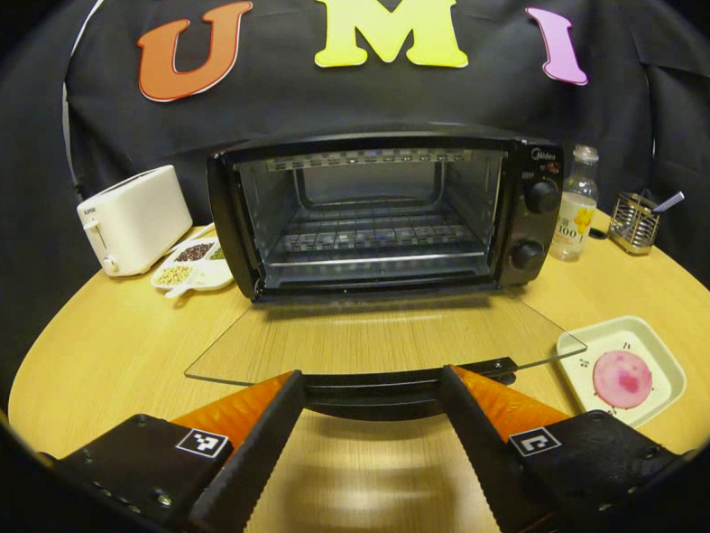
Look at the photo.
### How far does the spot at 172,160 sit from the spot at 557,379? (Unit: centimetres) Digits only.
70.3

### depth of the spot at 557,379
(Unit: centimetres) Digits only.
18.4

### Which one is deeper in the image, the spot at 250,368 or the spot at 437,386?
spot at 250,368

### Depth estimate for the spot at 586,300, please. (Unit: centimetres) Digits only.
25.7

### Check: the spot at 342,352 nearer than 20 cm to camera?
No

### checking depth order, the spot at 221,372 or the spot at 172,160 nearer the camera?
spot at 221,372

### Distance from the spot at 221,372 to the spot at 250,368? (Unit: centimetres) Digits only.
2.8

